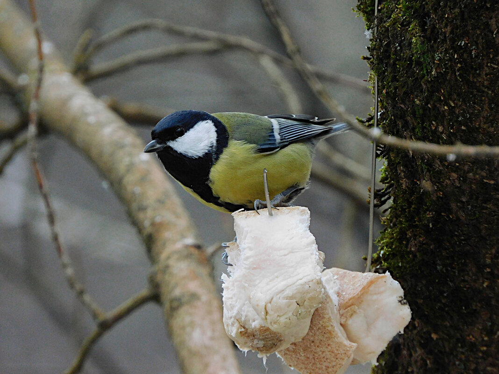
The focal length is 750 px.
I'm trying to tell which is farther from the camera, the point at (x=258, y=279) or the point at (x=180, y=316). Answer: the point at (x=180, y=316)
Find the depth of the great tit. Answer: Roughly 502 mm from the viewpoint.
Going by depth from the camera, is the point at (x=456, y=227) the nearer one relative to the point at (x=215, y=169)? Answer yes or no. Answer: yes
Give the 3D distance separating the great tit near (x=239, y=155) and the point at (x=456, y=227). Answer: About 165 mm, straight-line.
